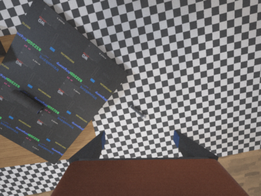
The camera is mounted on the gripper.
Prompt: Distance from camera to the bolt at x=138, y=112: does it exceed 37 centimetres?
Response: no

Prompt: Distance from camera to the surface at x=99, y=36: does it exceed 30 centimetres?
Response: no

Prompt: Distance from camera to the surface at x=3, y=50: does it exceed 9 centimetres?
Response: yes

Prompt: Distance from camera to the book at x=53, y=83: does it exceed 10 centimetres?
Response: yes

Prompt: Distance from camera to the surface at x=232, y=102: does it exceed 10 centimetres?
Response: yes

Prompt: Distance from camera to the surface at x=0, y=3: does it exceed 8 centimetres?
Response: yes

